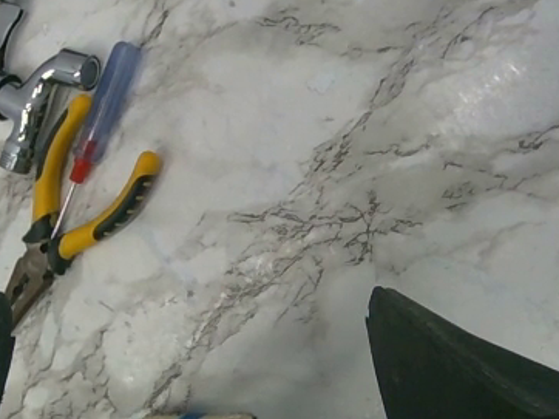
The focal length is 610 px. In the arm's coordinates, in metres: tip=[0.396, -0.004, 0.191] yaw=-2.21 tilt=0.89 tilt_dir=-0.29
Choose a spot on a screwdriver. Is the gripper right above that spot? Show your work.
Screwdriver: pixel (107, 98)
Spot straight below the gripper: (336, 246)
Gap right in the picture ~ -0.124 m
Gap up in the picture ~ 0.082 m
Picture right, in the arm's axes = (cos(yaw), sin(yaw)) = (cos(-2.21), sin(-2.21)) = (-0.597, -0.803)
Picture up, in the arm's axes = (-sin(yaw), cos(yaw)) = (0.803, -0.597)
Move = gap right * picture right + gap up * picture up = -0.124 * (-0.597, -0.803) + 0.082 * (0.803, -0.597) = (0.140, 0.051) m
New position = tip + move = (0.396, -0.004) + (0.140, 0.051) = (0.536, 0.047) m
Distance to move = sqrt(0.140**2 + 0.051**2) = 0.149 m
Lined up (within 0.02 m)? 0.149 >= 0.02, so no
